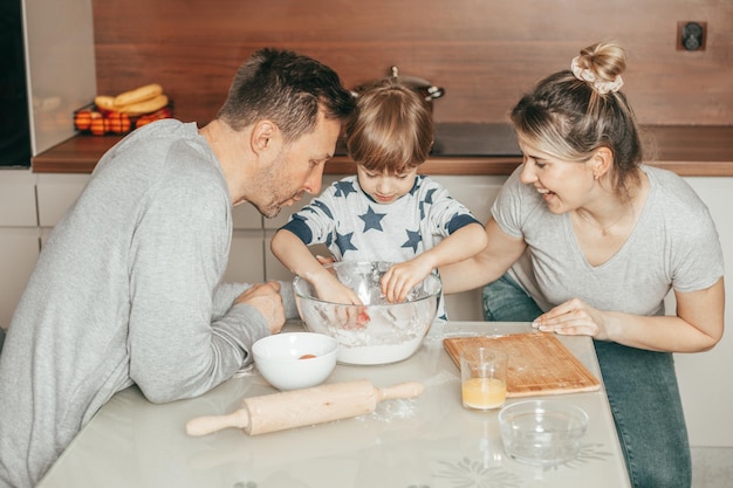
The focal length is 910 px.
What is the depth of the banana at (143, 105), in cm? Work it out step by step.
Opposite edges: (118, 111), (167, 96)
Real span ≈ 17.2 cm
Span in the image = √((167 − 118)² + (111 − 96)²) = 51 px
Depth = focal length × real span ÷ span in the image = 910 × 17.2 ÷ 51 = 306.9 cm
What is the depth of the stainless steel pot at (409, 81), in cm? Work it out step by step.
Opposite edges: (363, 82), (443, 96)
Real span ≈ 25.1 cm
Span in the image = √((443 − 363)² + (96 − 82)²) = 81 px
Depth = focal length × real span ÷ span in the image = 910 × 25.1 ÷ 81 = 282.0 cm
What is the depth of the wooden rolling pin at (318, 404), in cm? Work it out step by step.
Opposite edges: (184, 428), (423, 386)
Real span ≈ 32.9 cm
Span in the image = √((423 − 184)² + (428 − 386)²) = 243 px
Depth = focal length × real span ÷ span in the image = 910 × 32.9 ÷ 243 = 123.2 cm
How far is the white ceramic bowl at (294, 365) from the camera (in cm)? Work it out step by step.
Opposite edges: (253, 360), (337, 360)
Real span ≈ 12.6 cm
Span in the image = 337 − 253 = 84 px
Depth = focal length × real span ÷ span in the image = 910 × 12.6 ÷ 84 = 136.5 cm
